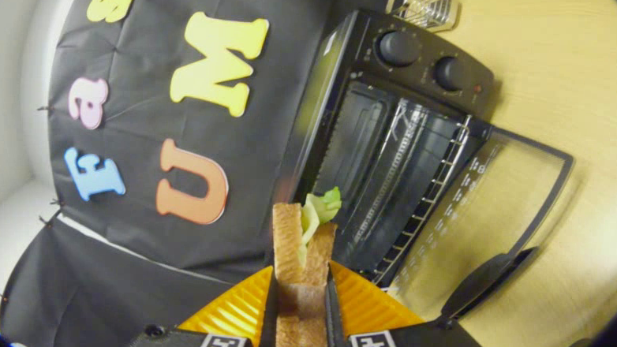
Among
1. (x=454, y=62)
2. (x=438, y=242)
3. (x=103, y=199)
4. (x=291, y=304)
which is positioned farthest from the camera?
(x=103, y=199)

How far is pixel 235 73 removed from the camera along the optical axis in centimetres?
72.0

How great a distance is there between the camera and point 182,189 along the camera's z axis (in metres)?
0.870

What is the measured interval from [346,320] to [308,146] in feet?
0.528

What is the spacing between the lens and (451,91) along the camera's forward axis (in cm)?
19.9

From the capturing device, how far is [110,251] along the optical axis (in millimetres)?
875

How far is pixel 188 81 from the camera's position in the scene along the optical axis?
75.3 centimetres

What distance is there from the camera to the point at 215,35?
0.685m

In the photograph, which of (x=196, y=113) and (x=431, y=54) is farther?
(x=196, y=113)

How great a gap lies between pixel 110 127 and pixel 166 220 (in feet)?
1.667

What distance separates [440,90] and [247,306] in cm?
23.1

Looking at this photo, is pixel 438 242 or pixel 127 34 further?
pixel 127 34

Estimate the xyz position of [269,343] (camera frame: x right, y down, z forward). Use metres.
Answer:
(-0.013, 0.070, 0.073)

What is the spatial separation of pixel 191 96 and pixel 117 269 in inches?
34.95

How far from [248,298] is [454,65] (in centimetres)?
24.2

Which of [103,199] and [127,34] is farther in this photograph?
[103,199]

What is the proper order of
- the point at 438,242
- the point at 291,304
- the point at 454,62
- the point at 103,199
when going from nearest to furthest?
the point at 291,304, the point at 454,62, the point at 438,242, the point at 103,199

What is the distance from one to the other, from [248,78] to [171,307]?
97.8cm

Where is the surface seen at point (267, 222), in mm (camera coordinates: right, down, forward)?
(-140, 193, 857)

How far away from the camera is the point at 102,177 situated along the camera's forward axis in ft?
2.940

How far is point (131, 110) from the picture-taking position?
79.6cm

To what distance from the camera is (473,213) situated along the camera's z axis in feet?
0.763

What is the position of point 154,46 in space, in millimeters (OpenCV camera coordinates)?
(-563, -534, 714)
